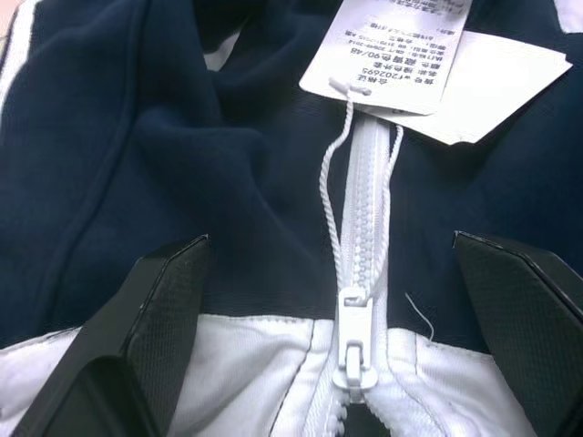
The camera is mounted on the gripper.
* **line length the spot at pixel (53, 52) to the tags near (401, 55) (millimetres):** 119
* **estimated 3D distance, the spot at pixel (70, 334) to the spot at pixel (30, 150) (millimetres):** 58
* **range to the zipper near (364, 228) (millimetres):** 106
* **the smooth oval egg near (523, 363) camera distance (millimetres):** no smooth oval egg visible
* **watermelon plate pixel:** not in this picture
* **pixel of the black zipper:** no black zipper in this image
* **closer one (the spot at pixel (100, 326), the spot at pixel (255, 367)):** spot at pixel (100, 326)
